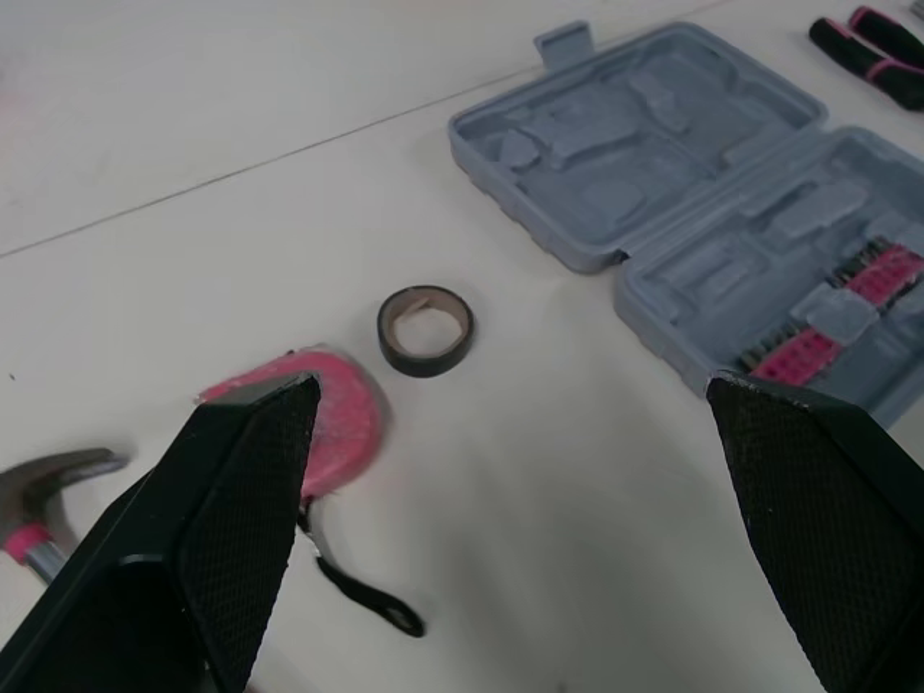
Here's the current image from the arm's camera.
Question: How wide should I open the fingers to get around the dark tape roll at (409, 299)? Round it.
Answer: around 4cm

